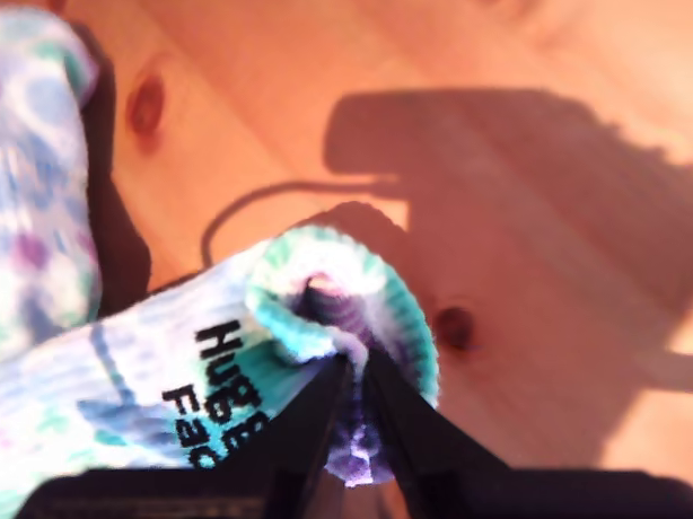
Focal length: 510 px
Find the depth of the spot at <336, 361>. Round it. 12 cm from the camera.
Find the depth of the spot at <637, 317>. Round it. 17 cm from the camera.
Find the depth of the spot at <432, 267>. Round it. 18 cm from the camera.
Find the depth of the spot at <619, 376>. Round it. 17 cm from the camera.
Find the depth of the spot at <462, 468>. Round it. 8 cm from the camera.
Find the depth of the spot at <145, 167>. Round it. 21 cm from the camera.
